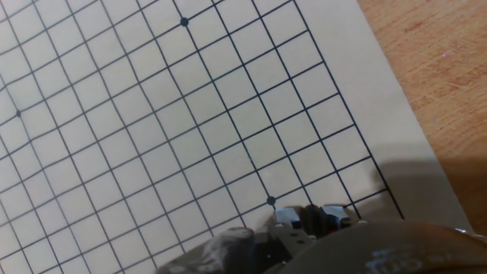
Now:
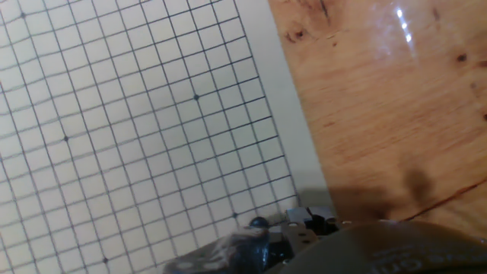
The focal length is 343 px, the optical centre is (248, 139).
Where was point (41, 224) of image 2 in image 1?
[8, 235]
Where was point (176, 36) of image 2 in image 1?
out of view
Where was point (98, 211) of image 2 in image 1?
[74, 212]
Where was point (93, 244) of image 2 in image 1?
[74, 259]
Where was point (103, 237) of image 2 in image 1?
[86, 247]
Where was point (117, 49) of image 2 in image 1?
out of view
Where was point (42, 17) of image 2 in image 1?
out of view
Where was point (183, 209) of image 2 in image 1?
[189, 198]
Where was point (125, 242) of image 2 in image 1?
[116, 253]
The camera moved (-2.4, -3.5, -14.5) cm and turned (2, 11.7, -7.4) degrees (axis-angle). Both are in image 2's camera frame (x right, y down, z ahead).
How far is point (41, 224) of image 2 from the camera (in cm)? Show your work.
In image 1: (8, 235)
Lens distortion: small
Corrected for the turn = (8, 235) rotated by (-2, -11.7, 7.4) degrees = (-134, 225)
Disparity in x = -134 - 41 = -175 px
Pixels from centre = -134 - 248 = -382 px
Depth = (focal length * move right - pixels from centre * move ahead) / disparity = (343 * (-2.4) - (-382) * (-14.5)) / (-175) = (-823.2 - 5539) / (-175) = -6362.2 / (-175) = 36.4 cm
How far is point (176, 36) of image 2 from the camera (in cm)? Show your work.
In image 1: out of view, so can't triangulate
Depth by eye ≈ 37.0 cm
